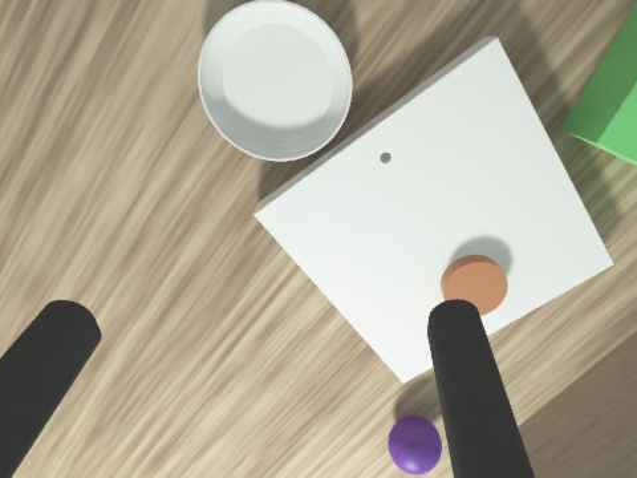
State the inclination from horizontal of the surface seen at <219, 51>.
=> approximately 44°
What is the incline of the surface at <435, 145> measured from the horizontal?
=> approximately 0°
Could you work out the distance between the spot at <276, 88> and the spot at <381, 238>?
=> approximately 4 inches
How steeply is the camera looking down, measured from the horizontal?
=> approximately 65°
